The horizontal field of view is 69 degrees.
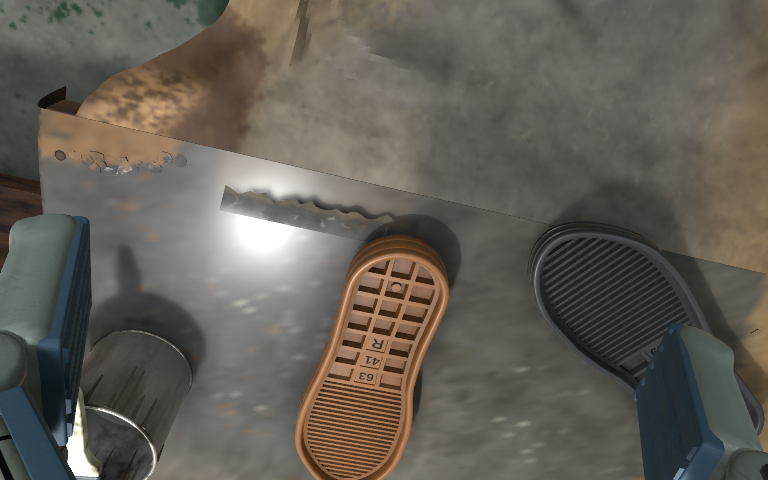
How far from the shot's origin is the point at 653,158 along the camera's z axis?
0.446m

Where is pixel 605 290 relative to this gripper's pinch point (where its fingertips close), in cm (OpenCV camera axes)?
(17.5, 2.3, 31.2)

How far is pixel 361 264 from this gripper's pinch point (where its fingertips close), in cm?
28.0

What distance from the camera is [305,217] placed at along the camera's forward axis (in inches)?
16.60

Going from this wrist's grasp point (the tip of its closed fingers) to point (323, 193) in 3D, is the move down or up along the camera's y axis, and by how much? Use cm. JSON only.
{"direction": "up", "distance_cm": 5.1}

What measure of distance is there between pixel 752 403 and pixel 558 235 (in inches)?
9.47

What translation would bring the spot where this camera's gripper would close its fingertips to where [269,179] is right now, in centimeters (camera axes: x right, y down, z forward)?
(-8.5, -6.1, 28.3)

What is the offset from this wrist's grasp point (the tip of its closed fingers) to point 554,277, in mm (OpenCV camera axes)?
(133, 13, 308)

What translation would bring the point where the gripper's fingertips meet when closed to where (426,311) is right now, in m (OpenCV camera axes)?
(0.034, 0.040, 0.314)

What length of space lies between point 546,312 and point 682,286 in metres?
0.103

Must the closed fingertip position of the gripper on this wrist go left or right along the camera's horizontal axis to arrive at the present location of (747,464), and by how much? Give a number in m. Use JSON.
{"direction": "right", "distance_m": 0.057}

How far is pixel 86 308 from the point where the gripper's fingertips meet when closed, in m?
0.062

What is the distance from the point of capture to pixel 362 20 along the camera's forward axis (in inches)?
15.47

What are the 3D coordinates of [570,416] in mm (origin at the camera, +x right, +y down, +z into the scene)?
(174, 165, 518)

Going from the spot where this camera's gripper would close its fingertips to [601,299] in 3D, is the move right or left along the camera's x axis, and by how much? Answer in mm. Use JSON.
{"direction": "right", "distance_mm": 173}

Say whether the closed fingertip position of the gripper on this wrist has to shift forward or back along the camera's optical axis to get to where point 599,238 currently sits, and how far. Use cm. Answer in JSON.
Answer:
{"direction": "forward", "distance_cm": 29.2}

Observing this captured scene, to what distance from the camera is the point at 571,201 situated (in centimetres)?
42.9

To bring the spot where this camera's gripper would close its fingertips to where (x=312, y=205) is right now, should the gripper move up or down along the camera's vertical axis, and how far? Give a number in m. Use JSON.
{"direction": "up", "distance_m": 0.042}

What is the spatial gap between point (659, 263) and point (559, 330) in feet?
0.299

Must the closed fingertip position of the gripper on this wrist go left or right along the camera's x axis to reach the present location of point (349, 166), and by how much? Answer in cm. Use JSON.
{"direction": "left", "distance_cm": 2.6}
